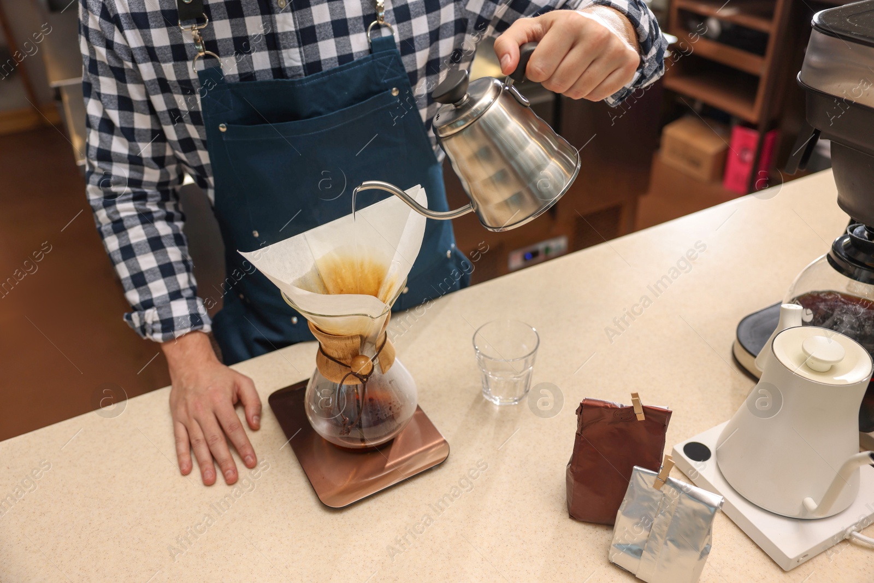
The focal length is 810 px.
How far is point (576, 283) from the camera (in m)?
1.10
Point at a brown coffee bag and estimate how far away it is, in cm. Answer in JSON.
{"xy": [611, 455], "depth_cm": 74.3}
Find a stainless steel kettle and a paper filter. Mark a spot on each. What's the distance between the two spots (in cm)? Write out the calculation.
Stainless steel kettle: at (496, 151), depth ≈ 71.6 cm
Paper filter: at (348, 266), depth ≈ 77.9 cm
Difference across the image ≈ 17.0 cm
Depth difference = 77.9 - 71.6 = 6.3 cm
Distance = sqrt(difference across the image^2 + depth difference^2) = sqrt(17.0^2 + 6.3^2) = 18.1 cm
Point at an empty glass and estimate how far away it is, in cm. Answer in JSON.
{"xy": [506, 359], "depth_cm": 91.7}
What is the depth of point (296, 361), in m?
1.01
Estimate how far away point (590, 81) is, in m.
0.83
